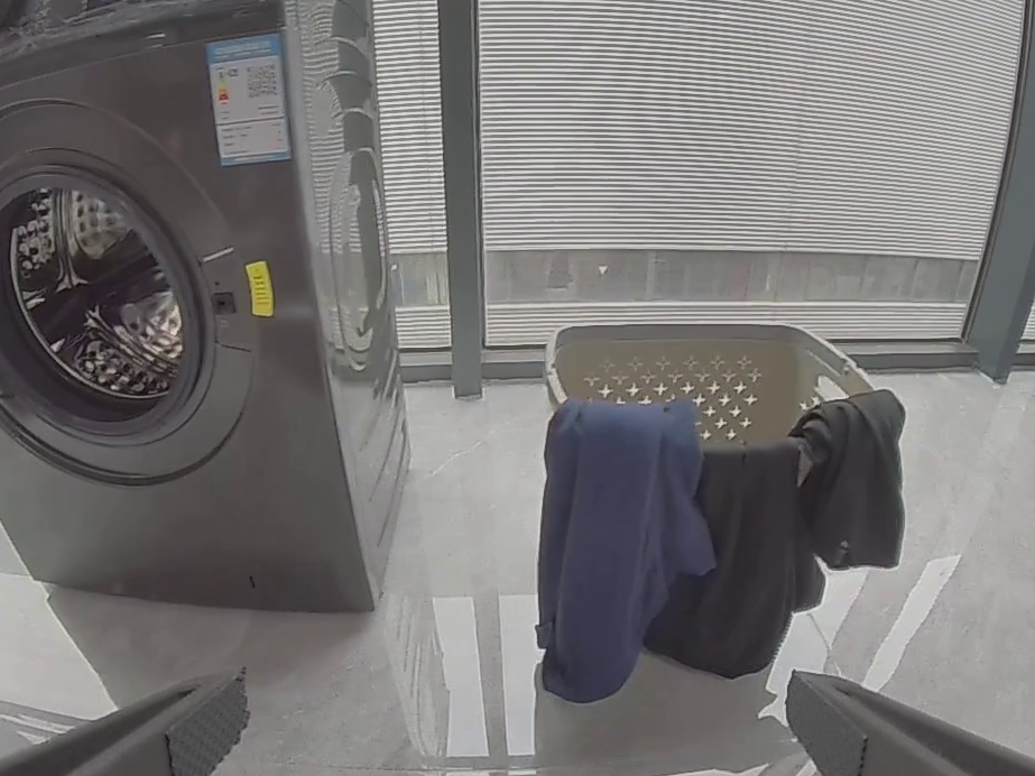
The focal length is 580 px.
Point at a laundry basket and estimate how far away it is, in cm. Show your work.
Position in the image: (750, 382)
Opposite edges: (547, 384), (869, 384)
Apparent size = 869 - 547 = 322 px
True size: about 41.5 cm
Distance from the camera = focal length * true size / apparent size = 580 * 41.5 / 322 = 74.8 cm
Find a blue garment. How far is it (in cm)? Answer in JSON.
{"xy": [624, 526], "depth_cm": 54.0}
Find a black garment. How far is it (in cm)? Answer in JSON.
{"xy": [773, 526], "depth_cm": 57.7}
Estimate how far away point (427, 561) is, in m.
0.882
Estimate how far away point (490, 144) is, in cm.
122.8
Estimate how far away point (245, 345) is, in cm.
57.4
